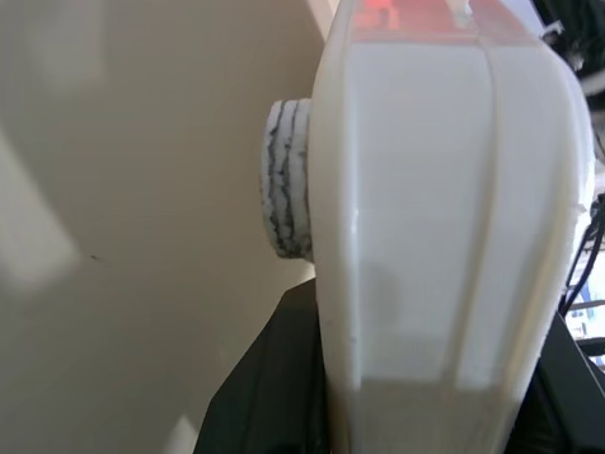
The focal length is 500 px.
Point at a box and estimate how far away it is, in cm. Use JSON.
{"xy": [444, 242], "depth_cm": 5.3}
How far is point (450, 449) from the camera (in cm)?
6.5
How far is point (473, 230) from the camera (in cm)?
5.3
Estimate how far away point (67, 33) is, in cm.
8.9
